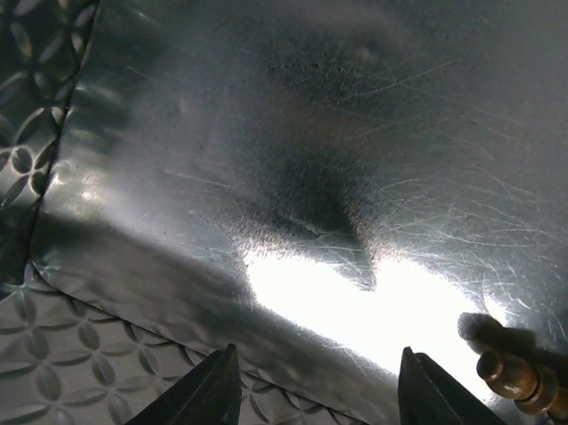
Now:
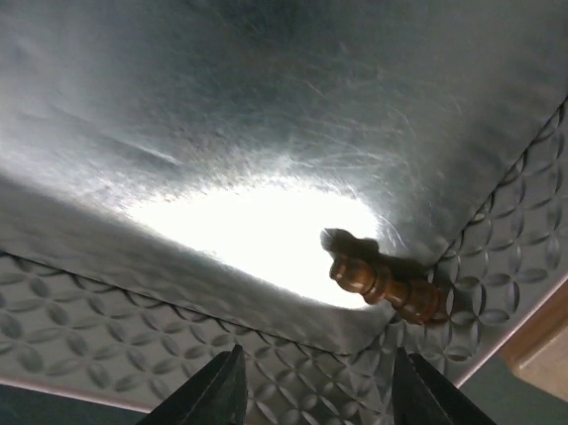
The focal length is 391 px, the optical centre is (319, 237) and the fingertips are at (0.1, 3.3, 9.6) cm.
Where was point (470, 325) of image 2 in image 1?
out of view
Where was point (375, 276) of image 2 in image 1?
[538, 380]
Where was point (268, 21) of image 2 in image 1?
[444, 76]
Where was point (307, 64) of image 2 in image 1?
[482, 126]
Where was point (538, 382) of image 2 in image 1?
out of view
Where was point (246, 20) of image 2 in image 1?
[419, 75]
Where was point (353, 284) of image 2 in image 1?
[509, 388]
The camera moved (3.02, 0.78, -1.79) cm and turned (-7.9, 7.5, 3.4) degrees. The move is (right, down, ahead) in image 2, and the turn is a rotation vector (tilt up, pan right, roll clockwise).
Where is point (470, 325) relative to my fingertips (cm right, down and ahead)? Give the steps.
Same point in image 1: out of view, so can't triangulate
Estimated depth ≈ 13.4 cm
Right of the camera = (x − centre x) × depth / focal length = (470 − 319) × 13.4 / 391 = 5.2 cm
Down from the camera = (y − centre y) × depth / focal length = (325 − 237) × 13.4 / 391 = 3.0 cm
From the fingertips = (right, down, depth) − fingertips = (5.2, 3.0, 13.4) − (0.1, 3.3, 9.6) = (5.1, -0.3, 3.8) cm
Between the fingers? no
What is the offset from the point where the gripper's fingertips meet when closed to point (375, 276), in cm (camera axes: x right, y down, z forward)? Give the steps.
Same point in image 1: (538, 380)
Lens distortion: small
With the camera's turn undone = (538, 380) rotated by (7.9, -7.5, -3.4) degrees = (474, 304)
Shift in x = 474 − 375 = 99 px
Pixels from centre = 474 − 319 = 155 px
Depth = (focal length × move right − pixels from centre × move ahead) / shift = (391 × 3.02 − 155 × (-1.79)) / 99 = (1180.82 − (-277.45)) / 99 = 1458.27 / 99 = 14.7 cm
Right of the camera = (x − centre x) × depth / focal length = (375 − 319) × 14.7 / 391 = 2.1 cm
Down from the camera = (y − centre y) × depth / focal length = (276 − 237) × 14.7 / 391 = 1.5 cm
From the fingertips = (right, down, depth) − fingertips = (2.1, 1.5, 14.7) − (0.1, 3.3, 9.6) = (2.0, -1.8, 5.1) cm
Between the fingers? no
